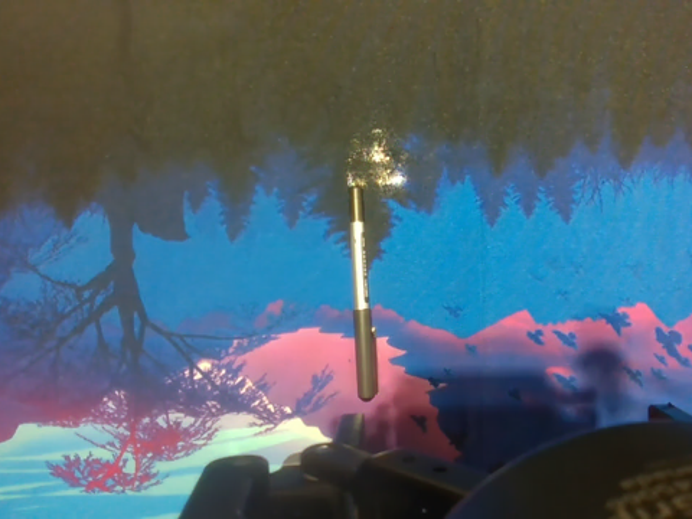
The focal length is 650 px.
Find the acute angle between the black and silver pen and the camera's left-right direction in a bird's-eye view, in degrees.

85 deg.

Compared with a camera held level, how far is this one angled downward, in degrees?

86 deg.

